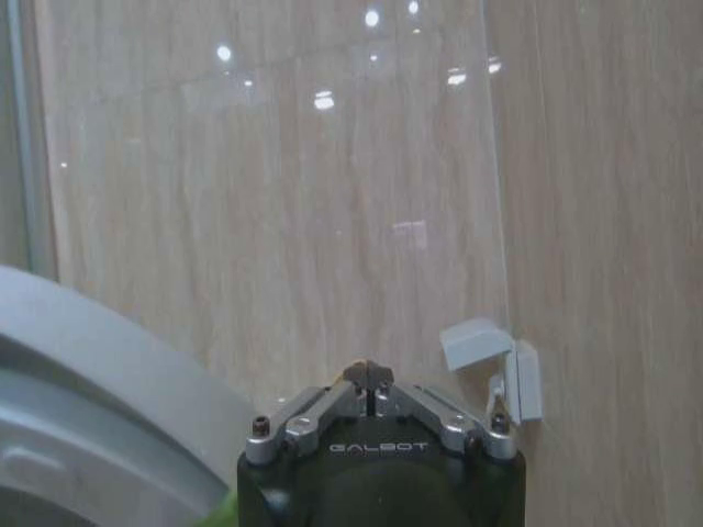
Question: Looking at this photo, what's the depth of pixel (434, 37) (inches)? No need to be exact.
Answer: 28 in.

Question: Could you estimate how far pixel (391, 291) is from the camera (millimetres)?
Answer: 731 mm.

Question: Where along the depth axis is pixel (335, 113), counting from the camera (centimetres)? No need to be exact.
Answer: 76 cm.

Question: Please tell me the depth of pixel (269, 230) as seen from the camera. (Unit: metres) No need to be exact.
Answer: 0.78 m.

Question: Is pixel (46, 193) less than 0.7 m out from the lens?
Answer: Nope.

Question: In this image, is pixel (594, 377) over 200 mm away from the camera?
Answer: Yep.

